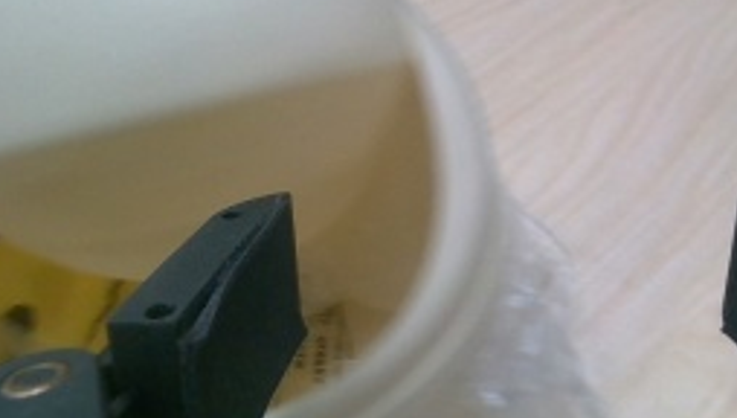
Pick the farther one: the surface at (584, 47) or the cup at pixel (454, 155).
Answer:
the surface at (584, 47)
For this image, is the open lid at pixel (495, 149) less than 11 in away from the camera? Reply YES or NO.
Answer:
not in view
